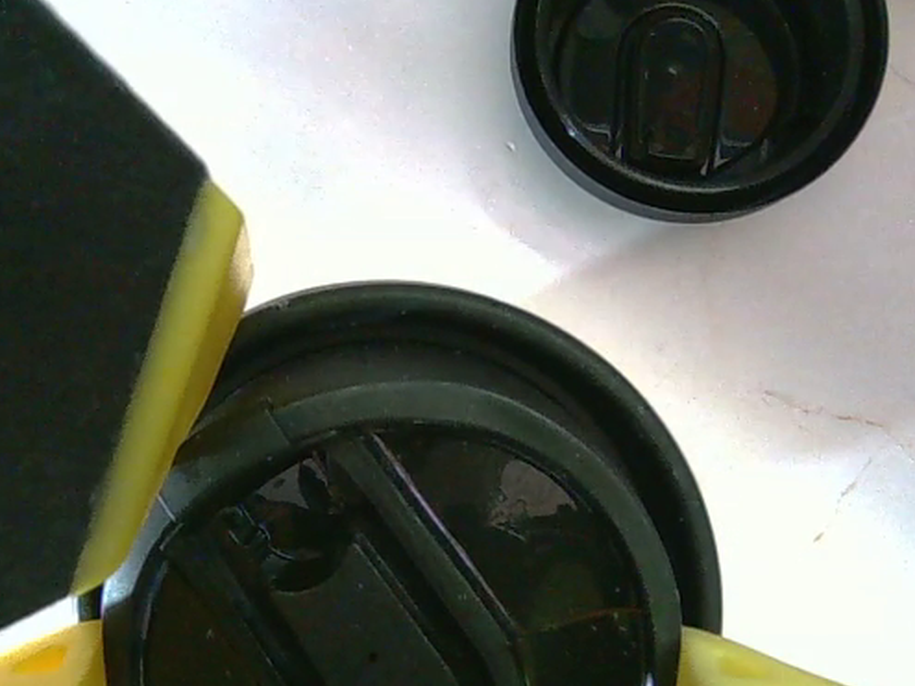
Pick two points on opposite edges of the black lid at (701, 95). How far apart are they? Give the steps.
Physical span ≈ 8.4 cm
Endpoints: (520, 95), (877, 95)
Apparent span = 877 − 520 = 357 px
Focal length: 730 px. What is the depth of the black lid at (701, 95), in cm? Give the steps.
Distance from the camera = focal length × physical span ÷ apparent span = 730 × 8.4 ÷ 357 = 17.2 cm
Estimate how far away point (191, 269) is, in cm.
5.1
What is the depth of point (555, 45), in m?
0.182
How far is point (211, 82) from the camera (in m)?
0.202
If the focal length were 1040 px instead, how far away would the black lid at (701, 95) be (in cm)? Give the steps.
Distance from the camera = focal length × physical span ÷ apparent span = 1040 × 8.4 ÷ 357 = 24.5 cm
